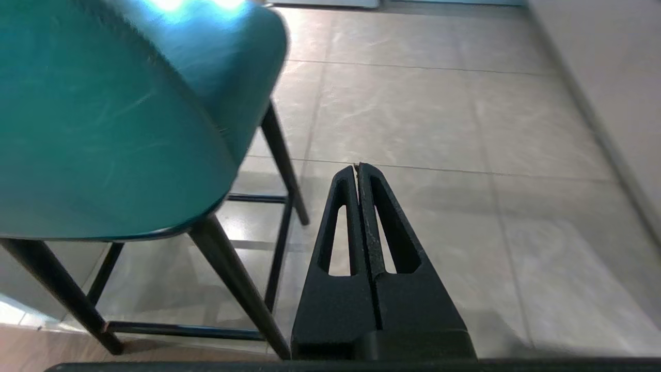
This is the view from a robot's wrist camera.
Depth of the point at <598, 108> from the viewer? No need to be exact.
108 cm
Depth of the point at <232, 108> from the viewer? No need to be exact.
33 cm
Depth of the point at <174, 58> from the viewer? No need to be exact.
35 cm
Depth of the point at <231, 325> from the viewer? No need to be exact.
77 cm
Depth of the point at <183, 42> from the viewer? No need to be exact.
37 cm
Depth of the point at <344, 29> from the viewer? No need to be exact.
164 cm
